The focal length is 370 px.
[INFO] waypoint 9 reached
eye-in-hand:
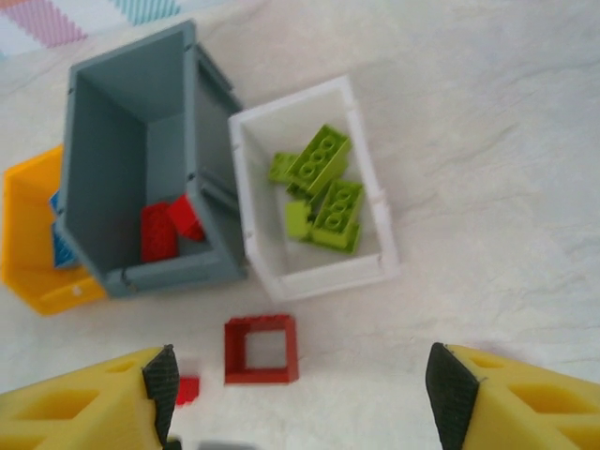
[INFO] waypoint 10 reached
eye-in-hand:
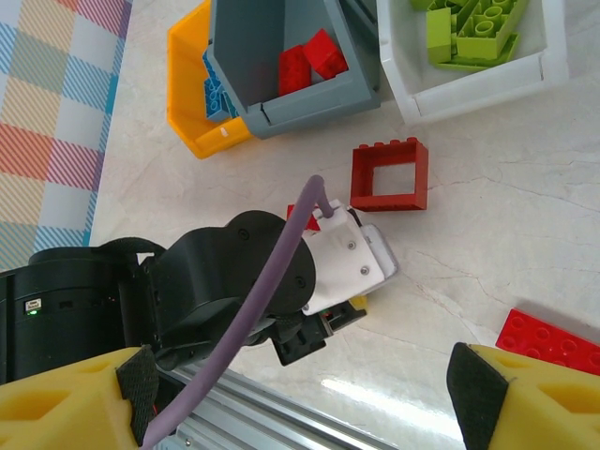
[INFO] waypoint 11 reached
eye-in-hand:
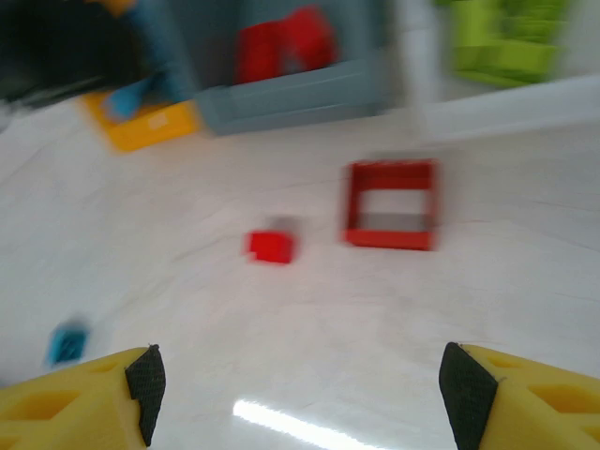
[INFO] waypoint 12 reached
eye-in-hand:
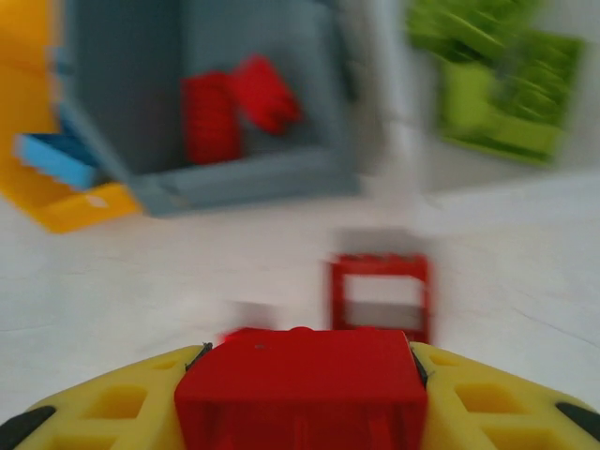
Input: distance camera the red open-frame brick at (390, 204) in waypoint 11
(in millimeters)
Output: About 286 mm.
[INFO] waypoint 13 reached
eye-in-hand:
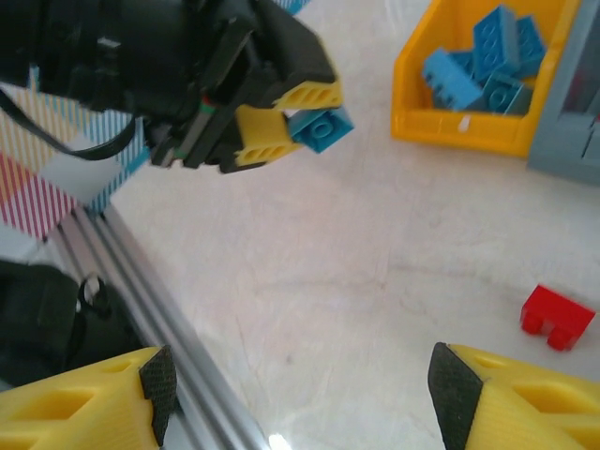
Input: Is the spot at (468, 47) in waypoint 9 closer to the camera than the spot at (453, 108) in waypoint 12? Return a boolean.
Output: False
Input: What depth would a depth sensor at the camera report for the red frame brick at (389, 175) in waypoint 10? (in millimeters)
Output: About 365 mm.
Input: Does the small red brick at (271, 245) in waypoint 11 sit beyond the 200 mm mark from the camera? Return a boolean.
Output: True
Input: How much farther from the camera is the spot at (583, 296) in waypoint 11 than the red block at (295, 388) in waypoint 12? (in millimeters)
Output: 162 mm.
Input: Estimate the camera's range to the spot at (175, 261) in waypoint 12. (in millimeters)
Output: About 304 mm.
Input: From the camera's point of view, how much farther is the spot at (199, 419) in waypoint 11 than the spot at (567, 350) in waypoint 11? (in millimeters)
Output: About 86 mm.
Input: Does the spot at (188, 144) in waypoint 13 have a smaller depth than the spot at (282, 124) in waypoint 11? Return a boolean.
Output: True
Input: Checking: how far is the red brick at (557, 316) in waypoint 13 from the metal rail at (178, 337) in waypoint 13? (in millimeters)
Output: About 317 mm.
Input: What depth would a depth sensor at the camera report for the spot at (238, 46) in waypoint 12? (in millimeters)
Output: About 292 mm.
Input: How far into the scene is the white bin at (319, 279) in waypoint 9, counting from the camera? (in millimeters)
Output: About 328 mm.
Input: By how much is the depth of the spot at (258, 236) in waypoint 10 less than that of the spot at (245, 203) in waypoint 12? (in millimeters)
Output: 53 mm.
